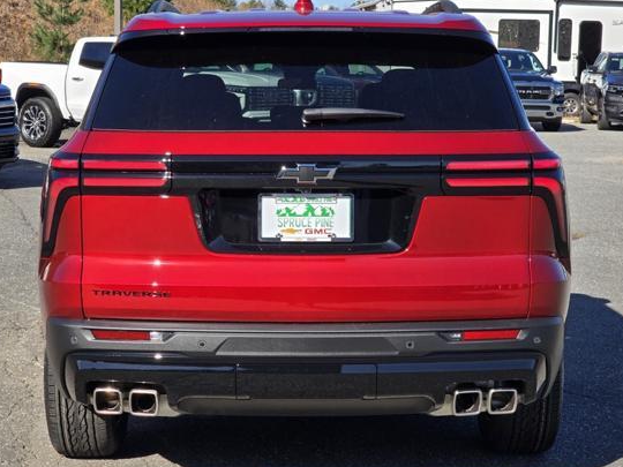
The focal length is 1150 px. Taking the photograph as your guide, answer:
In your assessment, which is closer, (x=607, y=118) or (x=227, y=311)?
(x=227, y=311)

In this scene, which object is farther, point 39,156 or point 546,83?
point 546,83

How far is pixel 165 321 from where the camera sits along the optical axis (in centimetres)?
394

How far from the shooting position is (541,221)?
4079 mm

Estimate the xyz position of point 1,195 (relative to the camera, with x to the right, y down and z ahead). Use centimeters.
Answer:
(-360, -44, 1329)

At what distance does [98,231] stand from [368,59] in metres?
1.20

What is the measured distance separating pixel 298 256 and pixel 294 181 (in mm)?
258

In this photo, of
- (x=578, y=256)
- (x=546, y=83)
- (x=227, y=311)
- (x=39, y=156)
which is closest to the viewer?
(x=227, y=311)

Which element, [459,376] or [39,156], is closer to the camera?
[459,376]

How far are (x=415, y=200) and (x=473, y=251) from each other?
0.89 feet

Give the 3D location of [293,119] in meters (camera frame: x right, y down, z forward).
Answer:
(-0.06, -0.41, 4.10)

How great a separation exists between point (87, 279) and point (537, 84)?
22.7m

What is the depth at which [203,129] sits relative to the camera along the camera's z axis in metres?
4.07

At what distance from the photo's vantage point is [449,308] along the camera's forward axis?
3.96 m

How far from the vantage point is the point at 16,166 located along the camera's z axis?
16.6 m

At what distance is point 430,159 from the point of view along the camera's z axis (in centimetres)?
397

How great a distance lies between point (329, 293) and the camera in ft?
12.9

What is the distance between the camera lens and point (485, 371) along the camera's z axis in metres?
4.03

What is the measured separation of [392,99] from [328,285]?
0.77 metres

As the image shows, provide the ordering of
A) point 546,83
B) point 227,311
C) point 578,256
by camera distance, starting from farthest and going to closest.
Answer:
point 546,83 > point 578,256 > point 227,311

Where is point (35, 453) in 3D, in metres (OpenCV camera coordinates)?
(-1.17, 0.93, 4.84)

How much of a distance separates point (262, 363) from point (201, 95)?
1020 mm

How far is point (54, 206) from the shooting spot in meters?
4.04
